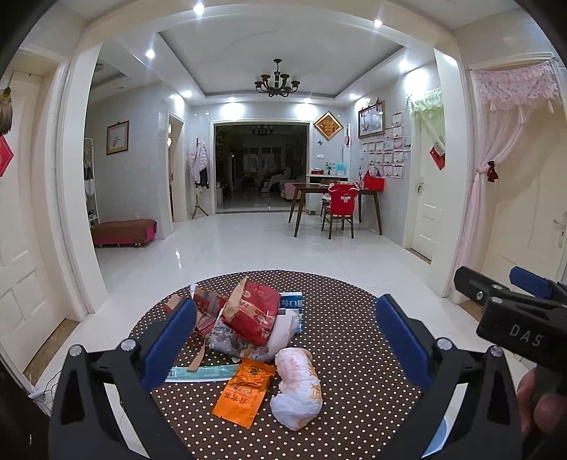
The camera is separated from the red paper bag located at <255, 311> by 33.3 centimetres.
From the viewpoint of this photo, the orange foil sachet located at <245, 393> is 24.6 centimetres away.
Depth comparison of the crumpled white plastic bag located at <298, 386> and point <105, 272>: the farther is point <105, 272>.
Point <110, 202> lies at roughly 283.3 centimetres from the camera.
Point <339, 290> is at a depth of 53.7 centimetres.
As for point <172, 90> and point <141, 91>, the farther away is point <172, 90>.
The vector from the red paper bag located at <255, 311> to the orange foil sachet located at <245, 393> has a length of 13.3 centimetres.
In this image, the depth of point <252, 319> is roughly 31.6 centimetres.
